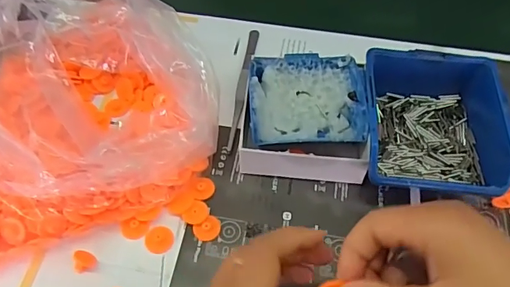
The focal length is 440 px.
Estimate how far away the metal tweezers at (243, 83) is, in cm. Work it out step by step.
Edges: (254, 30), (228, 151)
Physical size parallel to the image plane ≈ 12.3 cm
Size in pixels = √((254 - 228)² + (151 - 30)²) = 124 px
Depth = focal length · physical size / size in pixels = 440 · 12.3 / 124 = 43.6 cm
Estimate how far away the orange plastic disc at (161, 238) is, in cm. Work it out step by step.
Edges: (144, 239), (174, 239)
Physical size parallel to the image plane ≈ 2.4 cm
Size in pixels = 174 - 144 = 30 px
Depth = focal length · physical size / size in pixels = 440 · 2.4 / 30 = 35.2 cm
